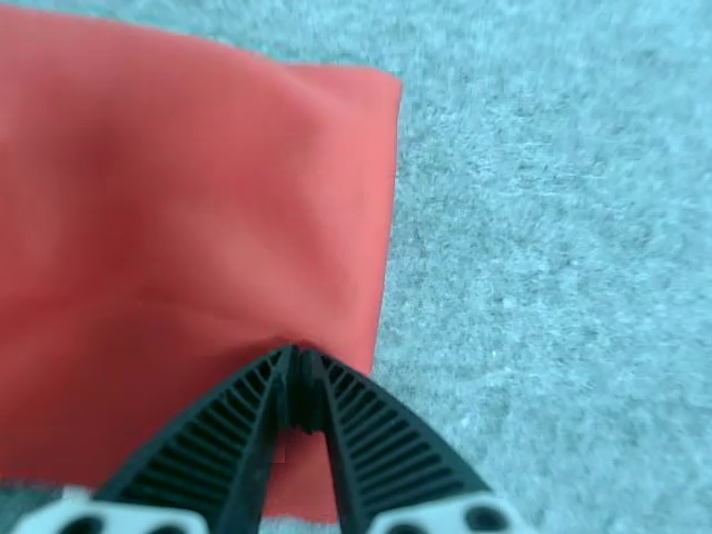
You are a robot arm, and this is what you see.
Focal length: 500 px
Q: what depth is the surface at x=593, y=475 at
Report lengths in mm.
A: Roughly 156 mm.
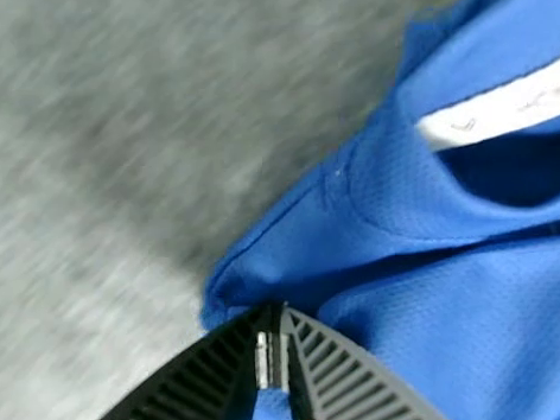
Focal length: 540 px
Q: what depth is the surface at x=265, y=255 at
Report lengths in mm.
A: Roughly 132 mm.
